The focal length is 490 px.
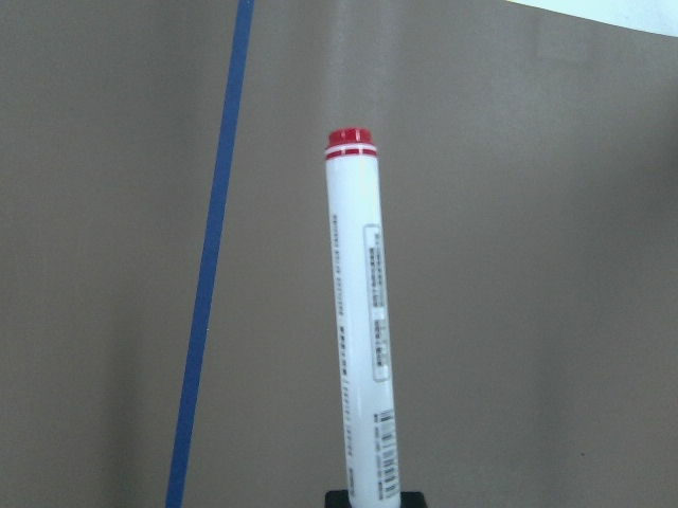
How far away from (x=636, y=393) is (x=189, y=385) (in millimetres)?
310

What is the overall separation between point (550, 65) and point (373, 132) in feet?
0.443

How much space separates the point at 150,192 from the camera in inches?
12.30

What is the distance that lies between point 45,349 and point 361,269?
265 millimetres

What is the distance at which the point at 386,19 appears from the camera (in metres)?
0.330

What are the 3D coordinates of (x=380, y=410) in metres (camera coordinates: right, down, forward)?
(0.011, 0.040, 0.129)

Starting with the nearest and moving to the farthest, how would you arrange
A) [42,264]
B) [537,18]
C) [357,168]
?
[357,168], [42,264], [537,18]

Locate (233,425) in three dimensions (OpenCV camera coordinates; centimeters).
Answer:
(-6.8, 11.0, 31.8)

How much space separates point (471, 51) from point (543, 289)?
0.562 feet

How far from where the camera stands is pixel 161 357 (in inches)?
12.31

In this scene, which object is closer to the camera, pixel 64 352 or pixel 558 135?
pixel 64 352

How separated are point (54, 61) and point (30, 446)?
0.788 ft

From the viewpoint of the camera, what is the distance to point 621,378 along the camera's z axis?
1.141ft

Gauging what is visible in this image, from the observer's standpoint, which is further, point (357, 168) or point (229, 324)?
point (229, 324)

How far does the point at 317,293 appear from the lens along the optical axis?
324mm

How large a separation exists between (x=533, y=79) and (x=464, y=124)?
0.059 m

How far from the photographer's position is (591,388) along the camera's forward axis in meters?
0.345

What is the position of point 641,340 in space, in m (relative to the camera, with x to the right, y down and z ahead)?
(0.216, 0.060, 0.350)

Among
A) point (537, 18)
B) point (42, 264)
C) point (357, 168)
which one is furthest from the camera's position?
point (537, 18)

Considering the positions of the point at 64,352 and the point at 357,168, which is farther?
the point at 64,352

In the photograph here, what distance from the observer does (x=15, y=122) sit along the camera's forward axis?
0.303 meters

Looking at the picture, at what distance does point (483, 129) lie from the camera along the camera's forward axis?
1.106 ft

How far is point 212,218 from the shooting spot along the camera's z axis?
0.317 metres
